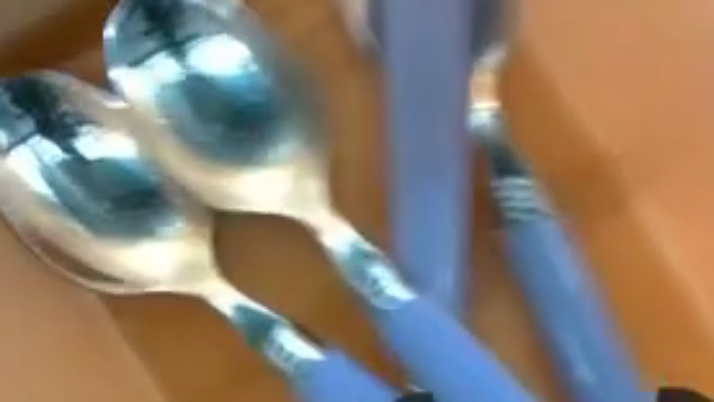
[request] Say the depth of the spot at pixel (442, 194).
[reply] About 6.2 inches
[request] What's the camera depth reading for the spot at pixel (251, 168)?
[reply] About 6.1 inches
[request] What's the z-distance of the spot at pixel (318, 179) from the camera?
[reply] About 6.2 inches
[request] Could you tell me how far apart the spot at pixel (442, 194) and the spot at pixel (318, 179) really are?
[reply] About 0.9 inches
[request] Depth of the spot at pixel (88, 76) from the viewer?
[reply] About 6.8 inches
